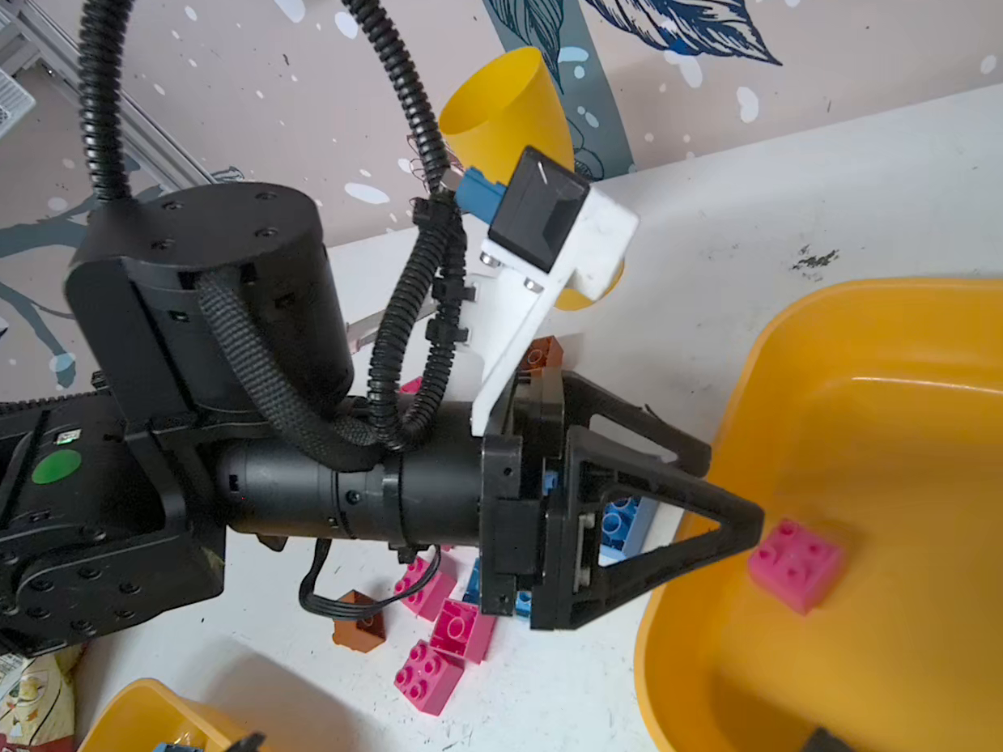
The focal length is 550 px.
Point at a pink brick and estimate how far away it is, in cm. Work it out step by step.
Location: (796, 565)
Edges: (774, 595), (816, 535)
Size in the image = √((816 - 774)² + (595 - 535)²) = 73 px
Real size ≈ 3.4 cm
Depth = focal length × real size / size in the image = 550 × 3.4 / 73 = 25.6 cm
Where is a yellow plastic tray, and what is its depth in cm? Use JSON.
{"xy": [963, 423], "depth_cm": 28.3}
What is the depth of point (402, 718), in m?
0.368
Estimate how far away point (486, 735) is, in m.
0.333
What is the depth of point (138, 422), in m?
0.170
